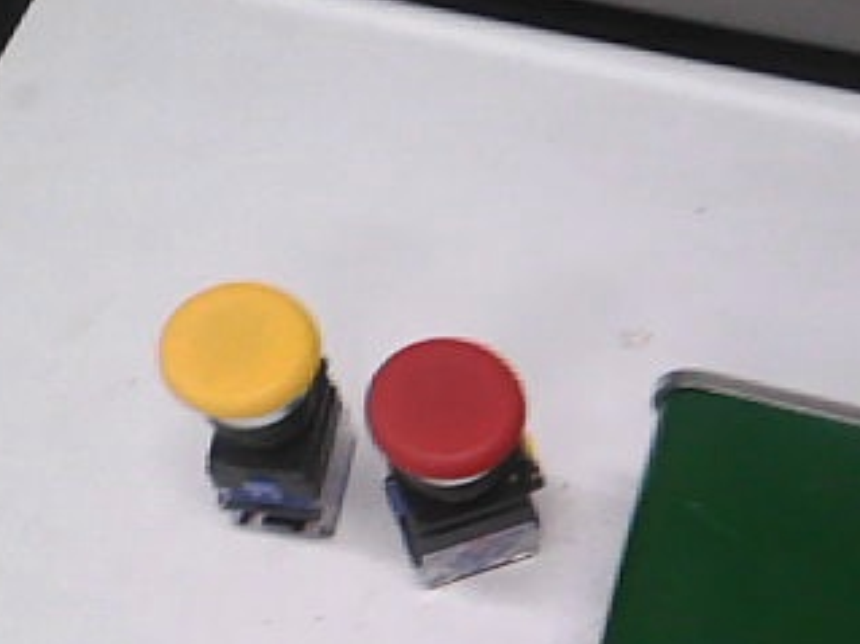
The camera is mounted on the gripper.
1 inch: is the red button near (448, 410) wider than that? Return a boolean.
true

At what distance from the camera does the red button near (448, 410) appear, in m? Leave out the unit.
0.312

